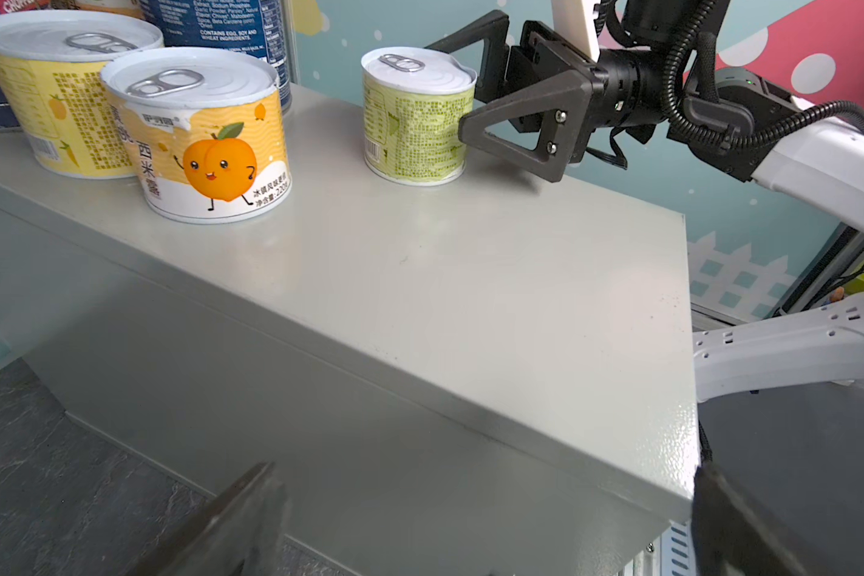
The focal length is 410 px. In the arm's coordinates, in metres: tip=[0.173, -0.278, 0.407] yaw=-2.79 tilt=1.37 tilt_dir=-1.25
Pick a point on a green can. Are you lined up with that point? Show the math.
Green can: pixel (418, 85)
Going straight down, the gripper lands at: (458, 569)
Gap right in the picture ≈ -0.038 m
Gap up in the picture ≈ 0.206 m
Picture right, in the arm's axes = (cos(yaw), sin(yaw)) = (cos(-2.79), sin(-2.79)) = (-0.939, -0.344)
Picture up, in the arm's axes = (-sin(yaw), cos(yaw)) = (0.344, -0.939)
Move = gap right · picture right + gap up · picture up = -0.038 · (-0.939, -0.344) + 0.206 · (0.344, -0.939) = (0.107, -0.180) m
New position = tip + move = (0.173, -0.278) + (0.107, -0.180) = (0.280, -0.458) m
Length of the move = √(0.107² + (-0.180)²) = 0.209 m
Lined up (within 0.02 m)? 0.209 ≥ 0.02, so no
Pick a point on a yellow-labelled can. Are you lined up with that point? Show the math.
Yellow-labelled can: pixel (46, 50)
Going straight down, the gripper lands at: (458, 569)
Gap right in the picture ≈ -0.215 m
Gap up in the picture ≈ 0.174 m
Picture right, in the arm's axes = (cos(yaw), sin(yaw)) = (cos(-2.79), sin(-2.79)) = (-0.939, -0.344)
Picture up, in the arm's axes = (-sin(yaw), cos(yaw)) = (0.344, -0.939)
Move = gap right · picture right + gap up · picture up = -0.215 · (-0.939, -0.344) + 0.174 · (0.344, -0.939) = (0.262, -0.089) m
New position = tip + move = (0.173, -0.278) + (0.262, -0.089) = (0.435, -0.367) m
Length of the move = √(0.262² + (-0.089)²) = 0.277 m
Lined up (within 0.02 m)? 0.277 ≥ 0.02, so no
